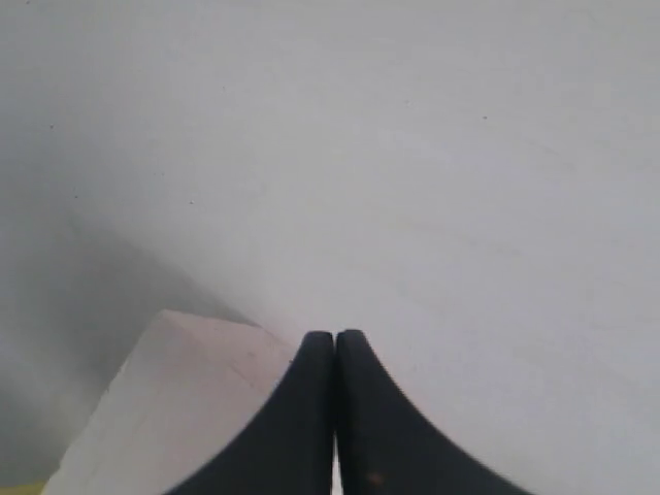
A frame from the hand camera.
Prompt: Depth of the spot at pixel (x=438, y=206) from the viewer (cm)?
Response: 23.4 cm

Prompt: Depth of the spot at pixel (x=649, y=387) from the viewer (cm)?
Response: 18.7 cm

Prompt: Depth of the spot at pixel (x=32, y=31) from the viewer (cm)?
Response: 38.5 cm

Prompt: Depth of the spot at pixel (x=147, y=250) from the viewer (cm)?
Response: 28.9 cm

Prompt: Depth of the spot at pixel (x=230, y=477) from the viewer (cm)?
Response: 6.4 cm

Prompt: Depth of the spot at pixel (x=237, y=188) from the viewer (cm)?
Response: 27.8 cm

